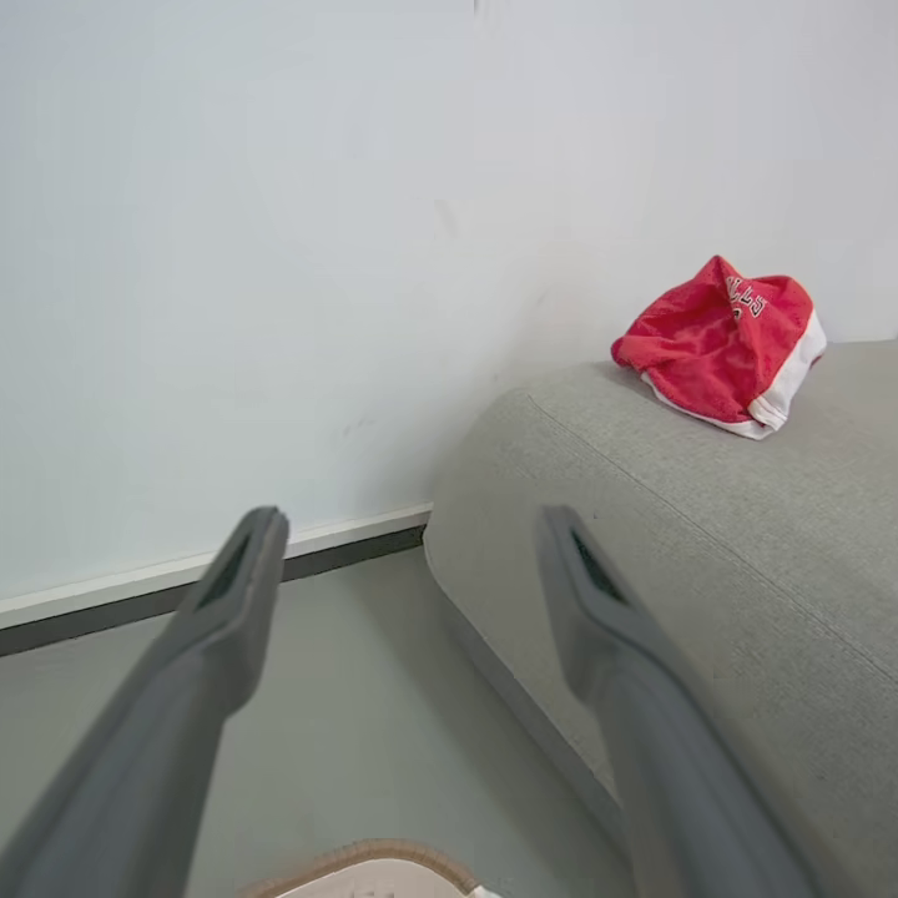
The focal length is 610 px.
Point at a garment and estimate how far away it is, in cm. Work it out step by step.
Pixel: (724, 344)
Opposite edges: (655, 301), (801, 381)
Apparent size = √((801 − 655)² + (381 − 301)²) = 166 px
Actual size ≈ 14.3 cm
Depth = focal length × actual size / apparent size = 610 × 14.3 / 166 = 52.5 cm
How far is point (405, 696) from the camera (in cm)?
64.1
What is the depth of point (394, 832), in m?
0.521
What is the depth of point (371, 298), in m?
0.574
